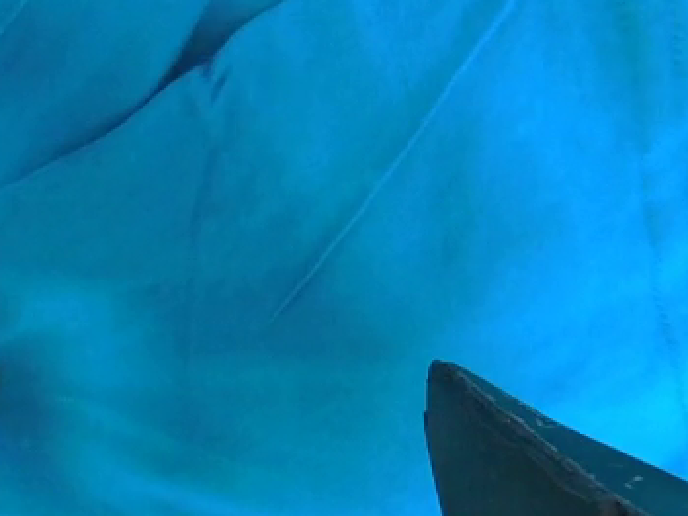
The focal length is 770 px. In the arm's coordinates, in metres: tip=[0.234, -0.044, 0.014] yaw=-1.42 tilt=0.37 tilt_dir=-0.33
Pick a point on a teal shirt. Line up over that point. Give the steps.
Teal shirt: pixel (233, 116)
Going straight down, the gripper lands at: (197, 346)
Error right in the image ≈ 0.007 m
Error up in the image ≈ 0.047 m
Image right, in the arm's axes = (cos(yaw), sin(yaw)) = (cos(-1.42), sin(-1.42)) = (0.150, -0.989)
Image up, in the arm's axes = (-sin(yaw), cos(yaw)) = (0.989, 0.150)
Move = error right × image right + error up × image up = 0.007 × (0.150, -0.989) + 0.047 × (0.989, 0.150) = (0.048, 0.000) m
Target = tip + move = (0.234, -0.044) + (0.048, 0.000) = (0.282, -0.044) m
Distance to move = √(0.048² + 0.000²) = 0.048 m
Lined up already (within 0.02 m)? 0.048 ≥ 0.02, so no
